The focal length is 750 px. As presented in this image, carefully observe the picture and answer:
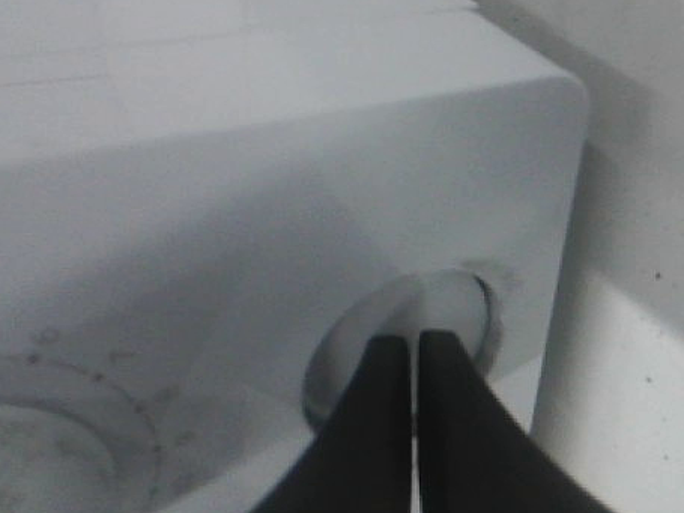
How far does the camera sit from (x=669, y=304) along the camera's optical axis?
0.129 metres

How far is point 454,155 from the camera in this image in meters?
0.104

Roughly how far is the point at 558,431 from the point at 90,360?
11.0cm

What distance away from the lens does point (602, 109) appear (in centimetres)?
13.4

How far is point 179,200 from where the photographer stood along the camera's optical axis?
0.090 m

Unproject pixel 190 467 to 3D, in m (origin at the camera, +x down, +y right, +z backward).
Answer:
(0.030, -0.021, -0.112)

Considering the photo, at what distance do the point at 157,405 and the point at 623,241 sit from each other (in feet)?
0.281

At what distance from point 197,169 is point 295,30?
36mm

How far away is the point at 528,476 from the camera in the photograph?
8.0 cm

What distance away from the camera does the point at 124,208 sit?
0.087m

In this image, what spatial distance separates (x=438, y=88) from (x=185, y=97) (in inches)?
1.30

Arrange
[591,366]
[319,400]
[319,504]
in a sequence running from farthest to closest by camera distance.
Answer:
[591,366], [319,400], [319,504]

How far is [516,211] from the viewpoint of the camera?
4.51 inches

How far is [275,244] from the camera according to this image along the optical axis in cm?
9.9

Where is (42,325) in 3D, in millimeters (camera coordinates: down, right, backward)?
(8, -34, -90)

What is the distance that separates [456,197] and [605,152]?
0.142 feet

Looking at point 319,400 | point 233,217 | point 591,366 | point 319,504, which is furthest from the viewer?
point 591,366

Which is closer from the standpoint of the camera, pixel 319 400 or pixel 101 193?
pixel 101 193

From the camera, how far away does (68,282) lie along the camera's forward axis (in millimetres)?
89

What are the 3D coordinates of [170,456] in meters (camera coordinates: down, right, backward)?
(0.027, -0.023, -0.110)

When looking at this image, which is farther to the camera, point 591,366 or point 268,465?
point 591,366

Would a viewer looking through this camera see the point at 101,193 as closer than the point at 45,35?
Yes

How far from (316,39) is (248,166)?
30 mm
